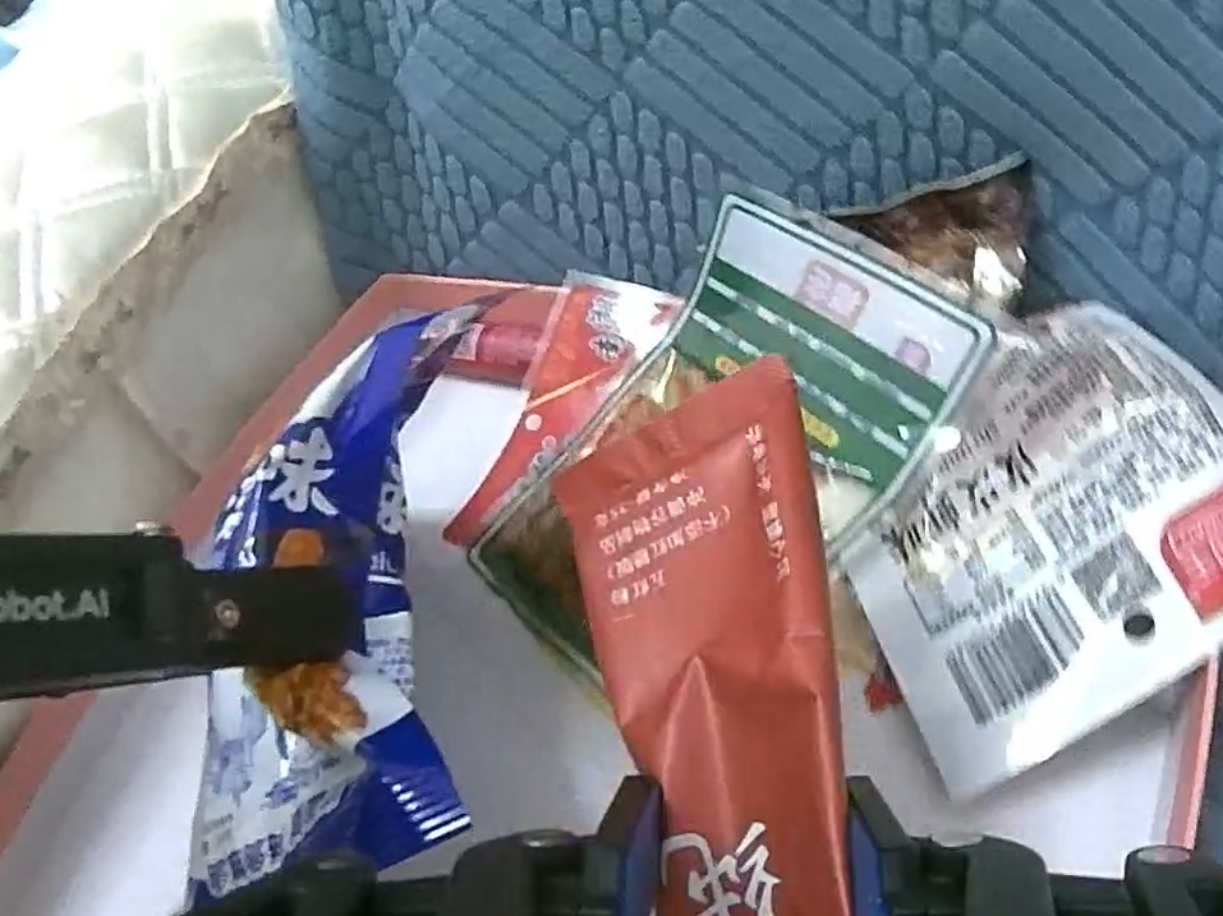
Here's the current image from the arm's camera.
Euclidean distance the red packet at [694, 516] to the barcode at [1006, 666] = 11 cm
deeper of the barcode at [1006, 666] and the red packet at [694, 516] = the barcode
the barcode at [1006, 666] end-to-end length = 3 cm
